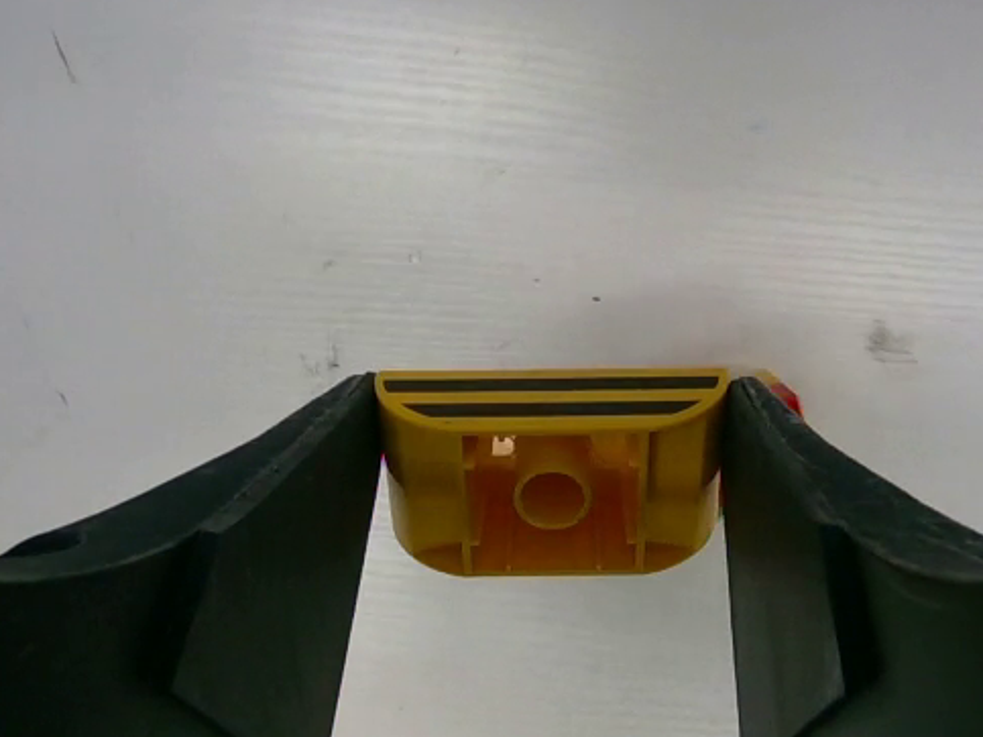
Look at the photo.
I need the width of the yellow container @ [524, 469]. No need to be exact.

35 millimetres

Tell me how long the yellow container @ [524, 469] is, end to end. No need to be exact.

55 millimetres

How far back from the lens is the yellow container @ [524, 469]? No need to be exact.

128 millimetres

